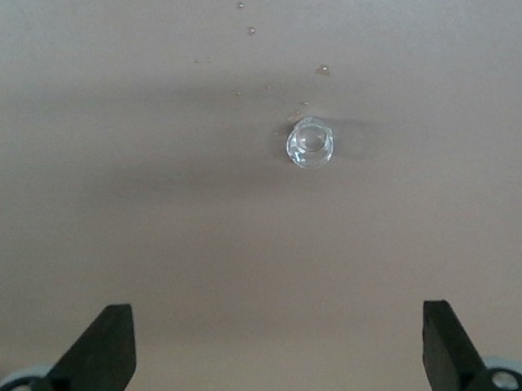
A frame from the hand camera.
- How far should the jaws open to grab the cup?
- About 5.7 cm
